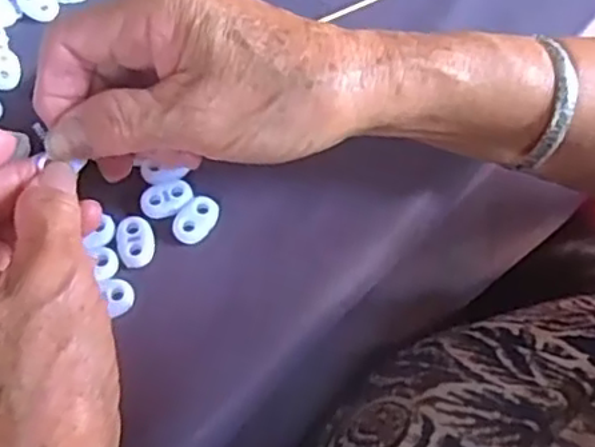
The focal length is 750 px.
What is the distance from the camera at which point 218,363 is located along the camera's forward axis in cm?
29.9

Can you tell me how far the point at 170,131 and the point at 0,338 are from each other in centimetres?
8.8

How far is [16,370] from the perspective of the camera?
20.6 cm

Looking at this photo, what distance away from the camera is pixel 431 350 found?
329mm

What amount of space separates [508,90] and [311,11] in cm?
14.3

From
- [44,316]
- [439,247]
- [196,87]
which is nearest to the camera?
[44,316]

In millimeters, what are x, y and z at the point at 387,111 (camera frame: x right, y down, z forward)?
(32, -40, 268)

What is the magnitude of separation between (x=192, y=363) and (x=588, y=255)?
0.784 ft

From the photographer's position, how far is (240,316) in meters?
0.307

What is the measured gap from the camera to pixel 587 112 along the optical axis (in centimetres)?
29.1

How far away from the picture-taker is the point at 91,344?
0.722 ft

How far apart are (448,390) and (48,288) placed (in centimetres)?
16.1

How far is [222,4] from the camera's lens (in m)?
0.251

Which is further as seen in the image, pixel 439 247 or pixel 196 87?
pixel 439 247

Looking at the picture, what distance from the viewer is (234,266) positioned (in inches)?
12.43

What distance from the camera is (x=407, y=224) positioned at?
0.333 m

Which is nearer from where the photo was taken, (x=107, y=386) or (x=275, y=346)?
(x=107, y=386)

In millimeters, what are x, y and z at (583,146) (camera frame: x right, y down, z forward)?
(110, -30, 298)

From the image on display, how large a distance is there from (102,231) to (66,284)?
96mm

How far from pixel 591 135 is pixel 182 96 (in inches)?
6.20

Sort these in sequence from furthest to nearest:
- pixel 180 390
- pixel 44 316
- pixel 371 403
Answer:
pixel 371 403 → pixel 180 390 → pixel 44 316

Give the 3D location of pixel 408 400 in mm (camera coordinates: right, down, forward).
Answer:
(43, 69, 306)

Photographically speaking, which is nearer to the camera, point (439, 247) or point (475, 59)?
point (475, 59)
